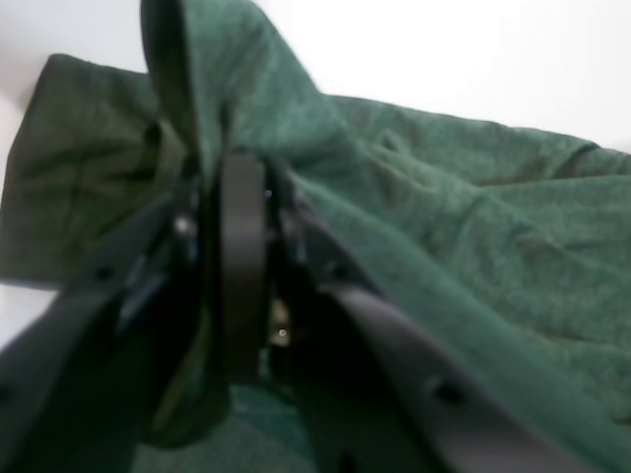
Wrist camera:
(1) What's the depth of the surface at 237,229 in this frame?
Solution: 0.100 m
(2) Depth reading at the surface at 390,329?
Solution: 0.076 m
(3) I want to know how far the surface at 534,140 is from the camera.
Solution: 0.283 m
